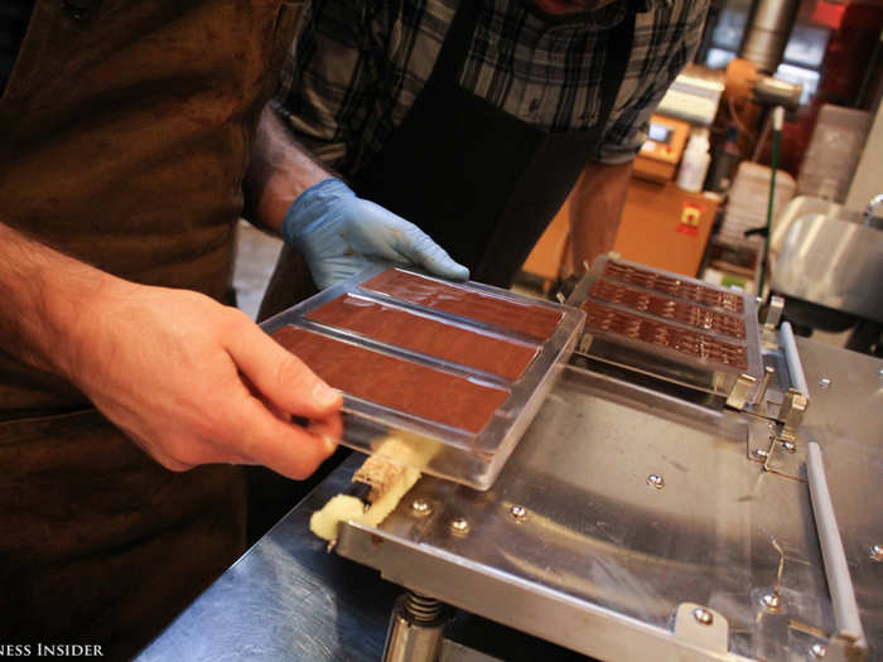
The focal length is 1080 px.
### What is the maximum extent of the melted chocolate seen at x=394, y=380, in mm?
About 147mm, I think.

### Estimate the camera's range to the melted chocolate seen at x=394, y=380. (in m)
I'd say 0.68m.

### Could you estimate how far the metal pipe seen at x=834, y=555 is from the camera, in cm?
Roughly 63cm from the viewpoint.

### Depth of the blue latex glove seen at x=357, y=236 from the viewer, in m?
It's 0.92m away.

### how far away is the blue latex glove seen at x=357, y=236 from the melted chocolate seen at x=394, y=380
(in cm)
About 27cm, straight-line.

